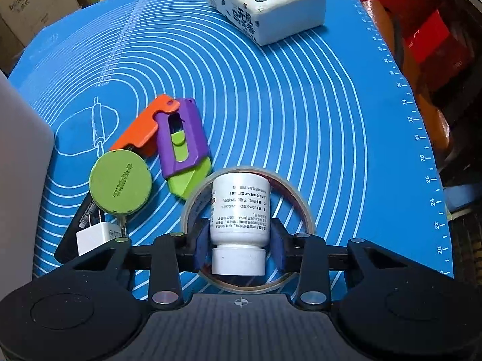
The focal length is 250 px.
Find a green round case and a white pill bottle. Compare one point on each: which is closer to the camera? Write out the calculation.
Green round case: pixel (120, 181), depth ≈ 16.7 cm
White pill bottle: pixel (241, 210), depth ≈ 12.8 cm
Comparison: 12.8 < 16.7
Closer to the camera: white pill bottle
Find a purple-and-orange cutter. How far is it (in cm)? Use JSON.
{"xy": [179, 139], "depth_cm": 19.0}
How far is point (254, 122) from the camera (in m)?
0.209
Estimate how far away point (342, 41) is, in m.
0.240
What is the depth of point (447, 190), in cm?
56.0
